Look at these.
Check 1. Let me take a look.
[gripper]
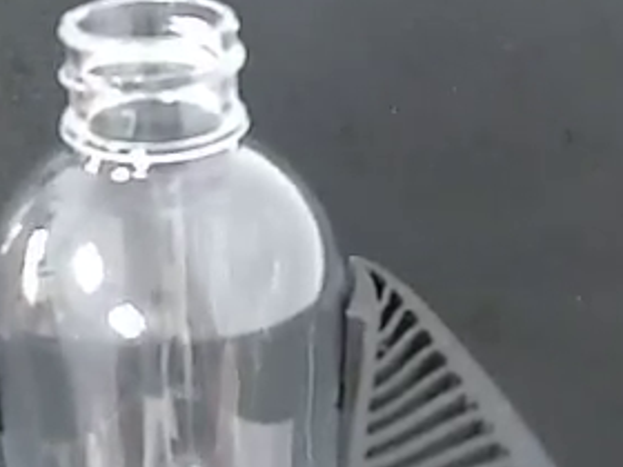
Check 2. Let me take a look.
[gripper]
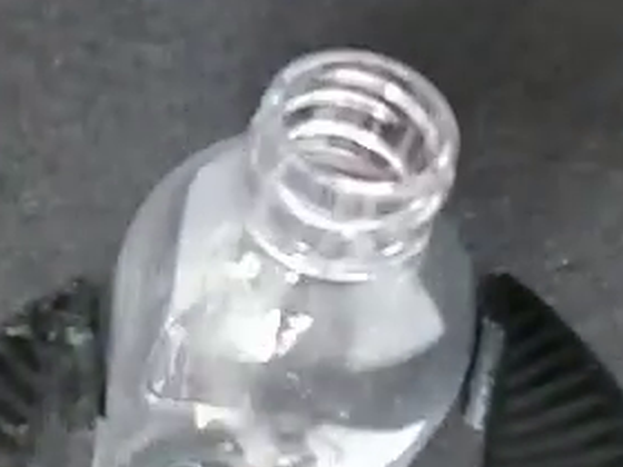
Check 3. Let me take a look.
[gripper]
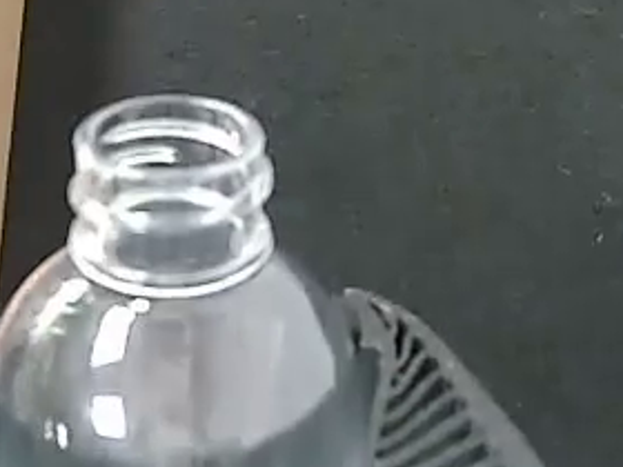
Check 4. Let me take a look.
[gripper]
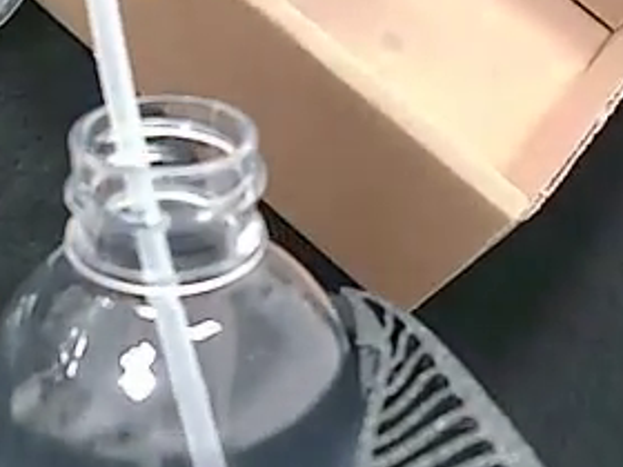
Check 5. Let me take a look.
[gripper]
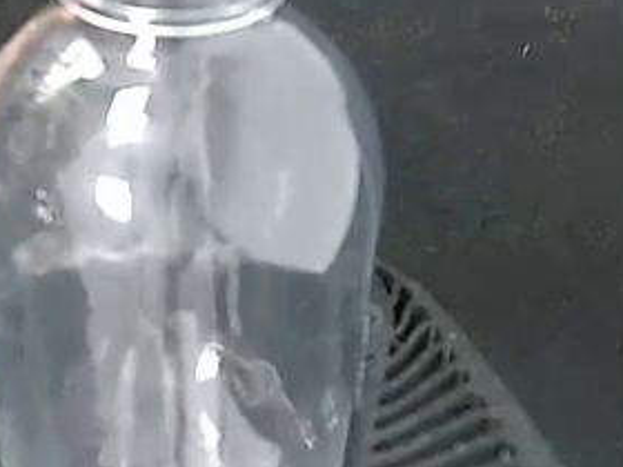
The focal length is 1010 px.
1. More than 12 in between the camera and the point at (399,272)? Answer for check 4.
No.
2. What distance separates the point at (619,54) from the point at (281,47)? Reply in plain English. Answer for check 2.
The vector from the point at (619,54) to the point at (281,47) has a length of 1.7 in.
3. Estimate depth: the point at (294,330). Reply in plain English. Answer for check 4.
The camera's distance to the point at (294,330) comes out to 4.9 in.
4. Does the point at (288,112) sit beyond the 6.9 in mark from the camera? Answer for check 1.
Yes.
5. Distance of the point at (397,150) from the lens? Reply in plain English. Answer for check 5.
The depth of the point at (397,150) is 9.1 in.
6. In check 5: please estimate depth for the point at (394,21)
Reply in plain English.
The point at (394,21) has a depth from the camera of 9.3 in.
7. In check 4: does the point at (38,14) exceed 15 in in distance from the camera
No.
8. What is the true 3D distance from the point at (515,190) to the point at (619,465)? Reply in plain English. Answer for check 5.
Measured point to point, the point at (515,190) and the point at (619,465) are 2.5 in apart.
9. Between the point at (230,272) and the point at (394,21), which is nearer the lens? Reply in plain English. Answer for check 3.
Between the point at (394,21) and the point at (230,272), the lens is nearest to the point at (230,272).
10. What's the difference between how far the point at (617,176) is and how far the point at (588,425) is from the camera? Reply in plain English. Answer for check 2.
Relative to the camera, the point at (617,176) is deeper than the point at (588,425) by 1.6 in.
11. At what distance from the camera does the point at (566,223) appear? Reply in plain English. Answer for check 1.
The z-distance from the camera to the point at (566,223) is 10.8 in.
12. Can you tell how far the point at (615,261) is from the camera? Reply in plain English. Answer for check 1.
From the lens, the point at (615,261) is about 10.7 in away.
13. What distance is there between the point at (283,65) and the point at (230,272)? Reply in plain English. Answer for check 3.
Measured in 3D, the distance from the point at (283,65) to the point at (230,272) is 7.2 in.
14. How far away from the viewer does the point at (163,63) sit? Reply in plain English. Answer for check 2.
Looking through the camera, the point at (163,63) is about 5.3 in away.
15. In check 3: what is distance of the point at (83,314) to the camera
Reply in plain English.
In camera coordinates, the point at (83,314) has a depth of 4.2 in.
